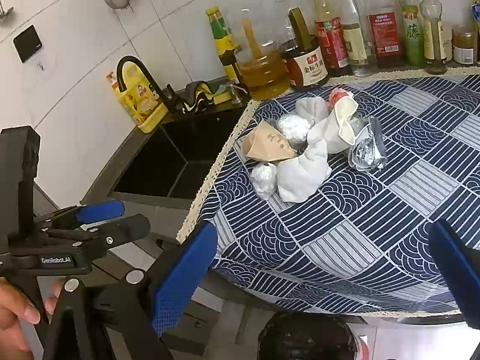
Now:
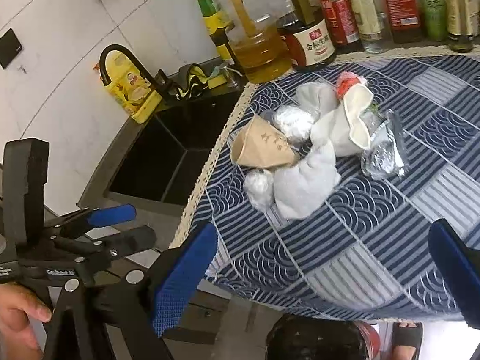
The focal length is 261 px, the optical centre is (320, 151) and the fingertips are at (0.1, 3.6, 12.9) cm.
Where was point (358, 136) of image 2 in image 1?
[345, 134]
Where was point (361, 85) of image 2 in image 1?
[348, 97]
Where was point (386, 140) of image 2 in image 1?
[368, 138]
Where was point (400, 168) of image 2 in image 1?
[379, 161]
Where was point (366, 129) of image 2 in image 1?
[352, 130]
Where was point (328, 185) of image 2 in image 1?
[321, 175]
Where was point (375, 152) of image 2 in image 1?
[359, 147]
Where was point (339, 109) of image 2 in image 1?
[331, 115]
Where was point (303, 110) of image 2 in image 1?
[302, 117]
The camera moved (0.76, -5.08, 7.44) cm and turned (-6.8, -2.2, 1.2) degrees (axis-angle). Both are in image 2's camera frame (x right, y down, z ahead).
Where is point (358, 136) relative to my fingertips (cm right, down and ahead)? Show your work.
In image 1: (345, 134)
Lens distortion: small
With the camera's turn undone = (345, 134) rotated by (6.8, 2.2, -1.2) degrees = (355, 102)
Parallax in y = 102 − 136 = -34 px
Pixels from centre = 102 − 151 = -49 px
Depth = (focal length × move down − pixels from centre × move ahead) ÷ parallax = (261 × (-5.08) − (-49) × 7.44) ÷ (-34) = (-1325.88 − (-364.56)) ÷ (-34) = -961.32 ÷ (-34) = 28.3 cm
Right of the camera = (x − centre x) × depth ÷ focal length = (358 − 320) × 28.3 ÷ 261 = 4.1 cm
Down from the camera = (y − centre y) × depth ÷ focal length = (136 − 151) × 28.3 ÷ 261 = -1.6 cm
From the fingertips = (right, down, depth) − fingertips = (4.1, -1.6, 28.3) − (0.1, 3.6, 12.9) = (4.0, -5.2, 15.4) cm
Between the fingers? no
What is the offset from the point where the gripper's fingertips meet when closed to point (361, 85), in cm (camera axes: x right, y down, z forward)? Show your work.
In image 1: (348, 97)
Lens distortion: small
With the camera's turn undone = (348, 97) rotated by (6.8, 2.2, -1.2) degrees = (358, 63)
Parallax in y = 63 − 85 = -22 px
Pixels from centre = 63 − 151 = -88 px
Depth = (focal length × move down − pixels from centre × move ahead) ÷ parallax = (261 × (-5.08) − (-88) × 7.44) ÷ (-22) = (-1325.88 − (-654.72)) ÷ (-22) = -671.16 ÷ (-22) = 30.5 cm
Right of the camera ≈ 5.0 cm
Down from the camera ≈ -8.0 cm
From the fingertips = (right, down, depth) − fingertips = (5.0, -8.0, 30.5) − (0.1, 3.6, 12.9) = (4.9, -11.6, 17.6) cm
Between the fingers? no
